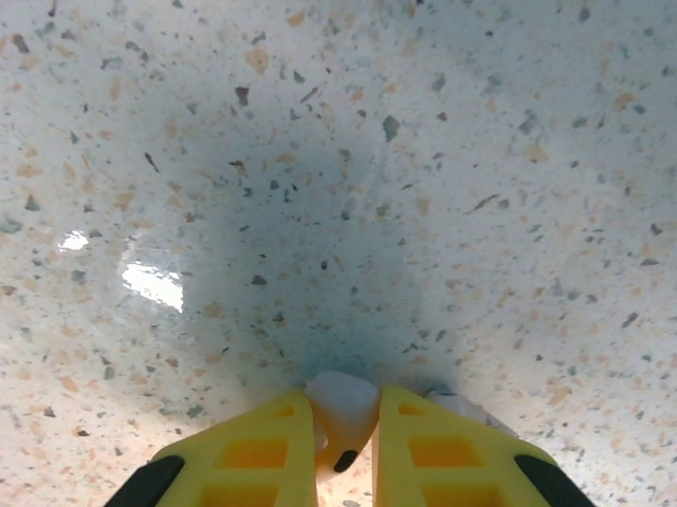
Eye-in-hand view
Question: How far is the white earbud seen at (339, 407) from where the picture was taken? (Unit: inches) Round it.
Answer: 3 inches

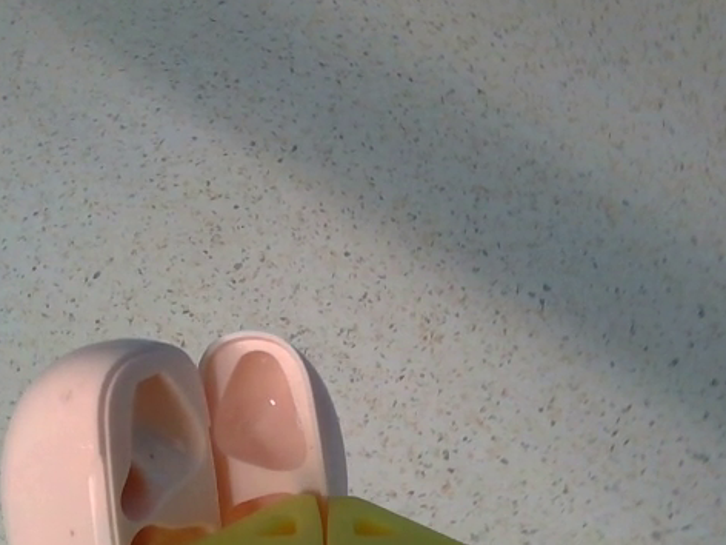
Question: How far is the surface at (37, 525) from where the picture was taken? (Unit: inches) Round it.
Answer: 3 inches

